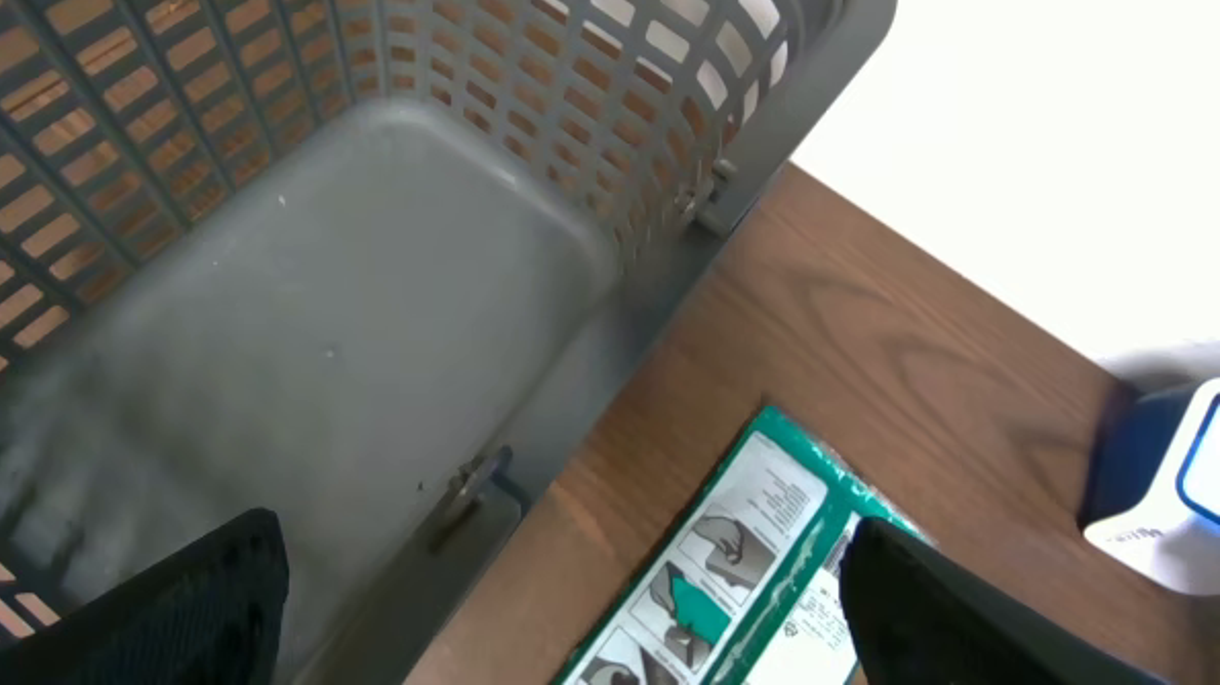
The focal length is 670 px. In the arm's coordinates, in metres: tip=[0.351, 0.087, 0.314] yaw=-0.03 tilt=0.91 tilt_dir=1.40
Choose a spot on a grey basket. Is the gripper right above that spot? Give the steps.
Grey basket: at (128, 70)
Where the gripper would land: (463, 612)
Gap right in the picture ≈ -0.183 m
Gap up in the picture ≈ 0.232 m
Picture right, in the arm's axes = (cos(yaw), sin(yaw)) = (cos(-0.03), sin(-0.03)) = (1.000, -0.030)
Picture up, in the arm's axes = (-sin(yaw), cos(yaw)) = (0.030, 1.000)
Move = gap right × picture right + gap up × picture up = -0.183 × (1.000, -0.030) + 0.232 × (0.030, 1.000) = (-0.176, 0.237) m
New position = tip + move = (0.351, 0.087) + (-0.176, 0.237) = (0.175, 0.324) m
Distance to move = √((-0.176)² + 0.237²) = 0.295 m
Lined up (within 0.02 m)? 0.295 ≥ 0.02, so no
